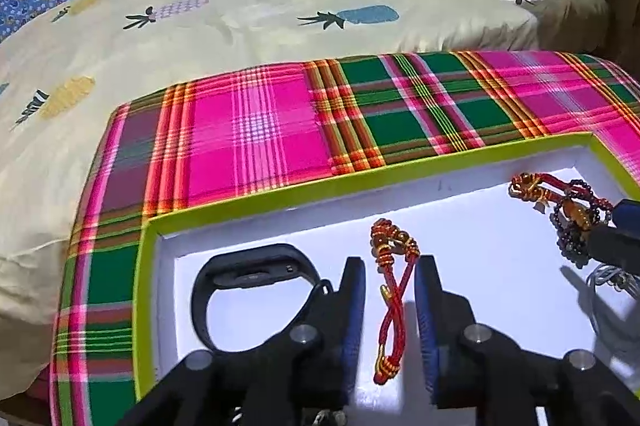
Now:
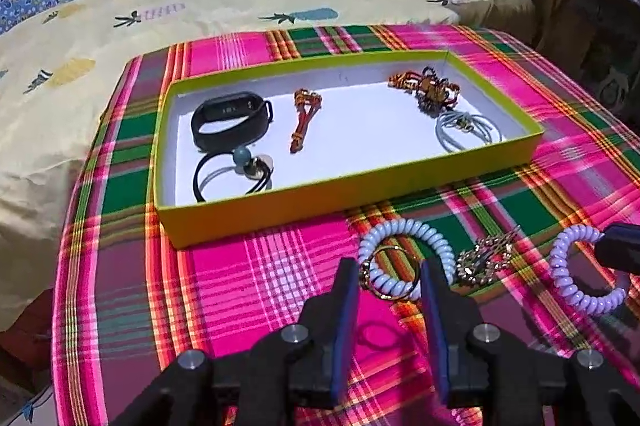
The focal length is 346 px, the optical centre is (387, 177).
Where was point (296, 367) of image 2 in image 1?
on the gripper
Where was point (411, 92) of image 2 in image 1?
[545, 209]
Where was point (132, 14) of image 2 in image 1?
[146, 11]
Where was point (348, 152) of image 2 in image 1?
hidden
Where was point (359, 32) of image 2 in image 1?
[446, 68]
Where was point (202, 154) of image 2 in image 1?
hidden
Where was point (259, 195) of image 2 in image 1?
out of view
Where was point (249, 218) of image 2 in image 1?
out of view
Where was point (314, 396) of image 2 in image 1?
on the gripper
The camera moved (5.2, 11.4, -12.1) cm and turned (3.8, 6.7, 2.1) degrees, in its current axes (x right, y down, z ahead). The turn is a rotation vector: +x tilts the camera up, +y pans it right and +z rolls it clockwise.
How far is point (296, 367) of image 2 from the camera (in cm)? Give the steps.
Same point in image 1: it moves with the camera, so can't triangulate
Estimated depth ~ 7.0 cm
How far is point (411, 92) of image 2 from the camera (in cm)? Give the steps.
Same point in image 1: (545, 209)
Lens distortion: too large to triangulate
Estimated depth ~ 33.4 cm
